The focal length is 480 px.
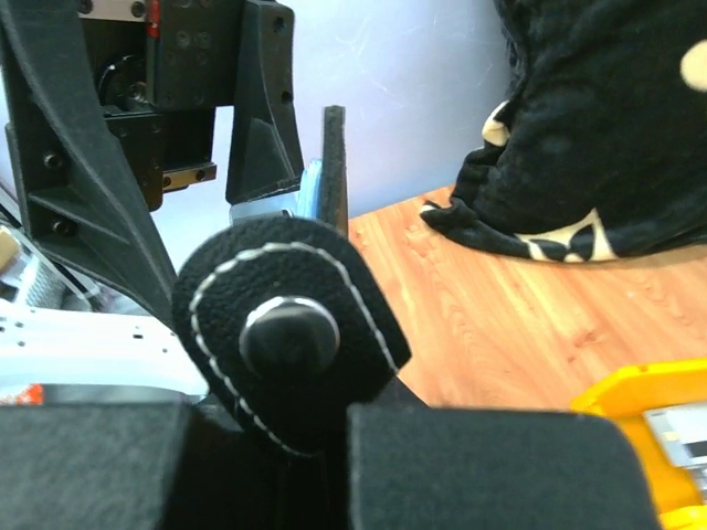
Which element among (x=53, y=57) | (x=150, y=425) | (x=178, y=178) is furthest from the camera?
(x=178, y=178)

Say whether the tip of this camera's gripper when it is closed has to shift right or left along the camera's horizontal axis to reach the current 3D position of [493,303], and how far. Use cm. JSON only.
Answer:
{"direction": "right", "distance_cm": 17.7}

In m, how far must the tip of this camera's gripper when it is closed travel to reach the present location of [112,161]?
0.094

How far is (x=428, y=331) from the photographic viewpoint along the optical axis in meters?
0.571

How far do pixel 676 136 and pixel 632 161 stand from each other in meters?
0.044

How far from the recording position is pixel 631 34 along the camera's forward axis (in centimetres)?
44.1

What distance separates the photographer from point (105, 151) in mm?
160

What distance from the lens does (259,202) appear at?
23.1 centimetres

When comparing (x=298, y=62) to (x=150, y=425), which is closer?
(x=150, y=425)

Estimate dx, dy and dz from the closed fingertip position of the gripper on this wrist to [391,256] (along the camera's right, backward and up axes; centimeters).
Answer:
(6.1, -52.1, 3.0)

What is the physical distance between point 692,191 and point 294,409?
0.576m

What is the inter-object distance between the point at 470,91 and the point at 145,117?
57.4 cm

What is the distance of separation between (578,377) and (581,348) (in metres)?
0.035

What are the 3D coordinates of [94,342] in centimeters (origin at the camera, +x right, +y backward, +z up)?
(-21.8, -39.5, -6.5)

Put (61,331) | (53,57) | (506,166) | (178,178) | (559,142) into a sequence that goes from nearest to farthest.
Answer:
(53,57) → (178,178) → (61,331) → (559,142) → (506,166)

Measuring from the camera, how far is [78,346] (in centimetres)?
38.8

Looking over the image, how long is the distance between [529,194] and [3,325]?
54.1 centimetres

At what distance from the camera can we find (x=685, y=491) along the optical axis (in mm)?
397

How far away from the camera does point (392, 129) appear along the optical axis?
690 millimetres

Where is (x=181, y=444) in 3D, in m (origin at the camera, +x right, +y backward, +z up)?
(-0.012, -0.034, -0.013)

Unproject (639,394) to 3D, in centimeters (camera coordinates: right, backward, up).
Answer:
(25.2, -41.9, -11.4)

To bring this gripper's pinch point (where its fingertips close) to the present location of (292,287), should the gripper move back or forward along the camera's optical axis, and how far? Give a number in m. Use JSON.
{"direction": "back", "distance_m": 0.085}

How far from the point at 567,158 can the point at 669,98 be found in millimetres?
106

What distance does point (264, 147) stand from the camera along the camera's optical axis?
221 millimetres

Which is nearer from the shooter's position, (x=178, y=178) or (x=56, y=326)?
(x=178, y=178)

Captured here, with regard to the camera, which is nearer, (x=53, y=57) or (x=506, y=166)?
(x=53, y=57)

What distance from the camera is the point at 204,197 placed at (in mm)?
696
